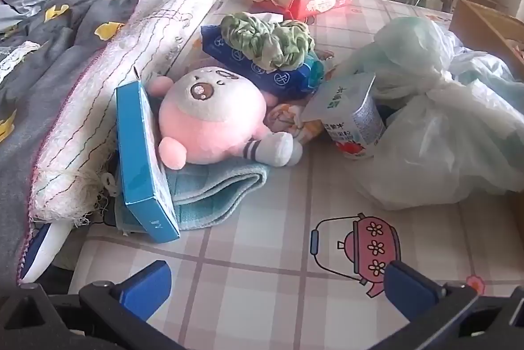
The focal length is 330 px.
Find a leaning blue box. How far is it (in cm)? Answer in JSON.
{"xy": [144, 159], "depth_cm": 20.6}
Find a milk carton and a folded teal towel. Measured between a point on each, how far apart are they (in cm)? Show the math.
Milk carton: pixel (351, 123), depth ≈ 28.0 cm
Folded teal towel: pixel (221, 190), depth ≈ 26.7 cm
Difference in the image plane ≈ 12.4 cm
Depth difference = 28.0 - 26.7 = 1.3 cm
Straight-line distance = sqrt(difference in the image plane^2 + depth difference^2) = sqrt(12.4^2 + 1.3^2) = 12.5 cm
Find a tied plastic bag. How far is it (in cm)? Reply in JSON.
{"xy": [442, 132], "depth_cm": 25.2}
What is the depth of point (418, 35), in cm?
28.8
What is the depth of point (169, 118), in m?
0.257
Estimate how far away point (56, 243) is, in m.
0.231
